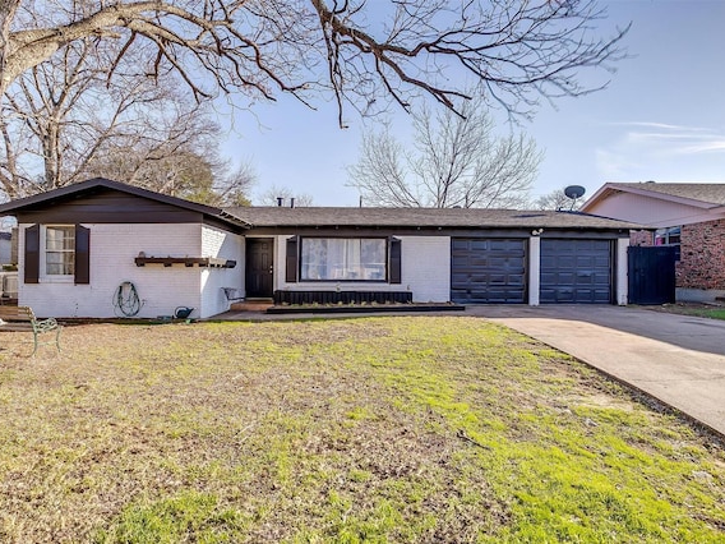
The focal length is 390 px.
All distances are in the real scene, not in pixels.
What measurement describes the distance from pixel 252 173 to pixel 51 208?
17.2 metres

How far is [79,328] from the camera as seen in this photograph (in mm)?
8259

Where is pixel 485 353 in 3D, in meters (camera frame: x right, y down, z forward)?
(1.89, 1.25, 6.06)

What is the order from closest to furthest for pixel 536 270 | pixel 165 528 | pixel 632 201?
pixel 165 528, pixel 536 270, pixel 632 201

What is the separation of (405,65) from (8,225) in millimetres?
39667

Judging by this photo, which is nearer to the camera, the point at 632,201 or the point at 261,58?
the point at 261,58

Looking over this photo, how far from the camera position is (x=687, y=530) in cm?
214

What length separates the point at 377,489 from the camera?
245 centimetres

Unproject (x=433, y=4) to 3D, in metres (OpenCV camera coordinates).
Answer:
(1.00, -3.77, 5.53)

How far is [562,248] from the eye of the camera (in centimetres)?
1315

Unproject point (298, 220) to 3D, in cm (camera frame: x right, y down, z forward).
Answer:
(-211, -168, 1271)

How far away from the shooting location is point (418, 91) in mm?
6528

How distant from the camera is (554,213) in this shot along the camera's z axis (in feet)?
48.9

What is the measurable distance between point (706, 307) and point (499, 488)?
1470 cm

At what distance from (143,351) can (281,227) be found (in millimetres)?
6860

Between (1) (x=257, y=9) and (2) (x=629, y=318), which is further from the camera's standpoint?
(2) (x=629, y=318)

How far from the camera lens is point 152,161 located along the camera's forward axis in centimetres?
1916

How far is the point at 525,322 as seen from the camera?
9.01 meters

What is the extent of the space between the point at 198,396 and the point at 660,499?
154 inches

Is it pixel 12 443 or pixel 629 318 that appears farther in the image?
pixel 629 318

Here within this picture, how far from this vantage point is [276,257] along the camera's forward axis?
12.7 m

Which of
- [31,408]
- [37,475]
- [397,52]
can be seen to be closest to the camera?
[37,475]

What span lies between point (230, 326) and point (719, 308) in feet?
48.3
